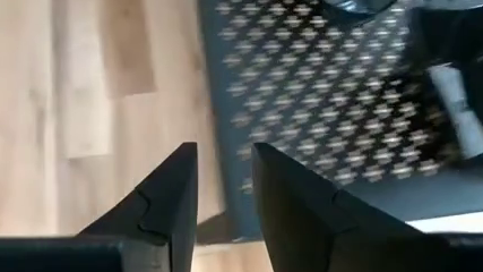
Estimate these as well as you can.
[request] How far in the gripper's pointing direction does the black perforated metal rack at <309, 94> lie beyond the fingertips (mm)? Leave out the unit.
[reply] 82
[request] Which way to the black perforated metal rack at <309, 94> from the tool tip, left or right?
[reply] right
